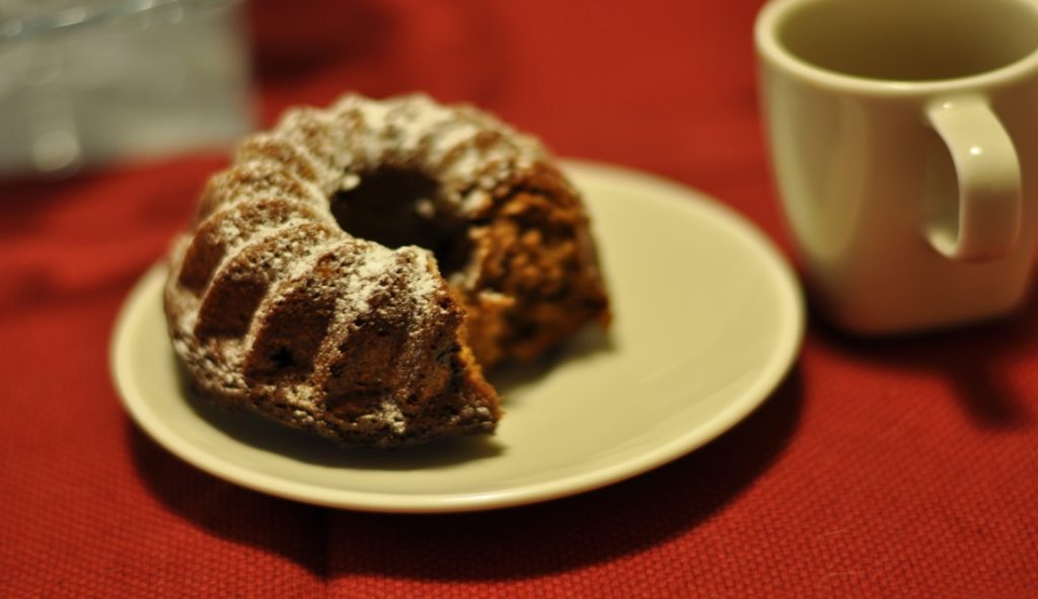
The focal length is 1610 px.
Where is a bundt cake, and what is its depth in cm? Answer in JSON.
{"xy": [380, 269], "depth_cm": 44.8}
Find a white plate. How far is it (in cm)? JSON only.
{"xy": [558, 405], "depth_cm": 49.1}
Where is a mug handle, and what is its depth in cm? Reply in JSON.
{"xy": [977, 180], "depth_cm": 45.6}
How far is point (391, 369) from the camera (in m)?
0.450
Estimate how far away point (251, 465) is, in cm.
45.0
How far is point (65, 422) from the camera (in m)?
0.525
